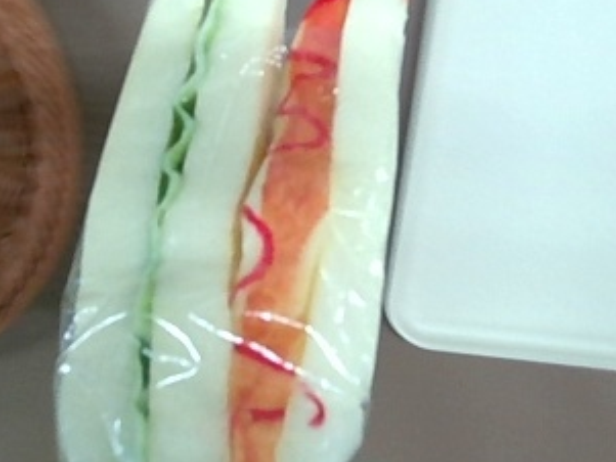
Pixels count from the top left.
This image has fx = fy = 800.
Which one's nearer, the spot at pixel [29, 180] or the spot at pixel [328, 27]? the spot at pixel [328, 27]
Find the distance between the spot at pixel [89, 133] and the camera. 19.2 inches
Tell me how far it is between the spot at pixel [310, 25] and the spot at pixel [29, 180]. 14.4 inches
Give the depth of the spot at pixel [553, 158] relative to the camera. 19.3 inches
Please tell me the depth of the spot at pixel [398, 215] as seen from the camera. 19.8 inches
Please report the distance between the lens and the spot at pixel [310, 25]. 6.2 inches
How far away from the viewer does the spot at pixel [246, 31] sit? 6.0 inches
